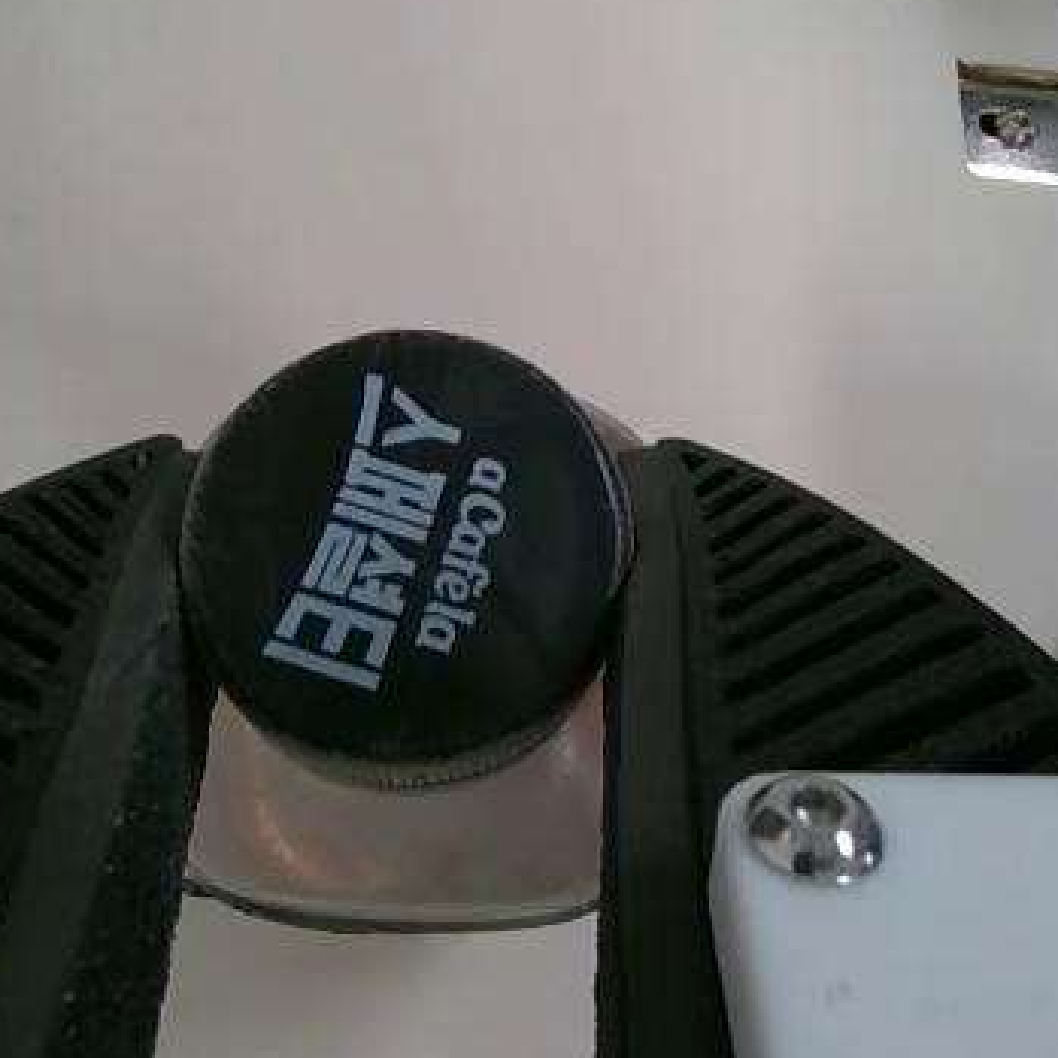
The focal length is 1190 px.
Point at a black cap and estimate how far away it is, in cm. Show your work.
Location: (407, 529)
Edges: (343, 775), (459, 338)
Apparent span = √((459 − 343)² + (775 − 338)²) = 452 px
Physical span ≈ 4.2 cm
Distance = focal length × physical span / apparent span = 1190 × 4.2 / 452 = 11.1 cm
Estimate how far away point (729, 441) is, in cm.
28.7
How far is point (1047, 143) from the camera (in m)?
0.333
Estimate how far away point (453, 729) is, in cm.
10.0
